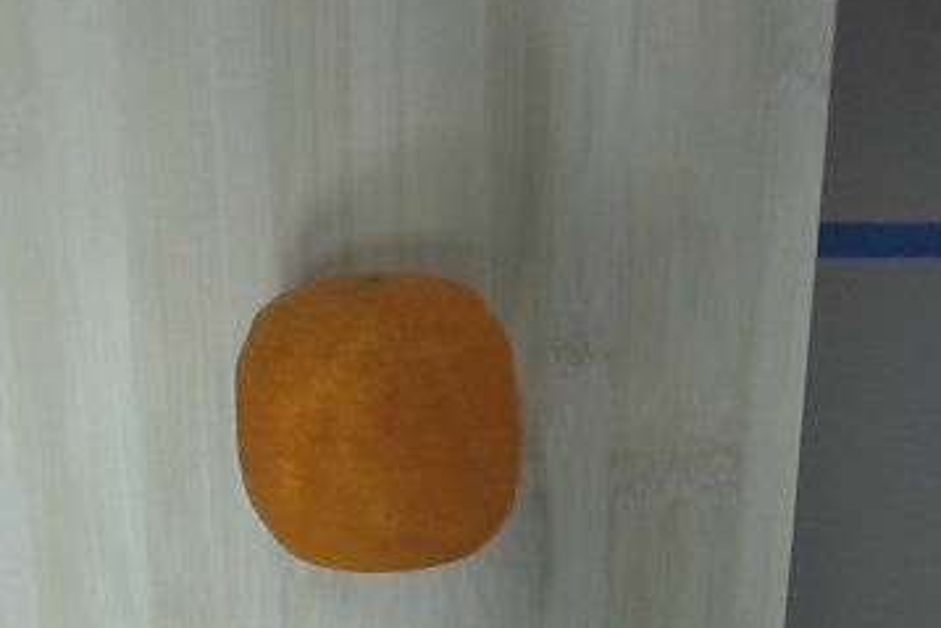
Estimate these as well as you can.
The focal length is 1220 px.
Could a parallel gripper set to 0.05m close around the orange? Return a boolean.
False
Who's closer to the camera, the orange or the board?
orange
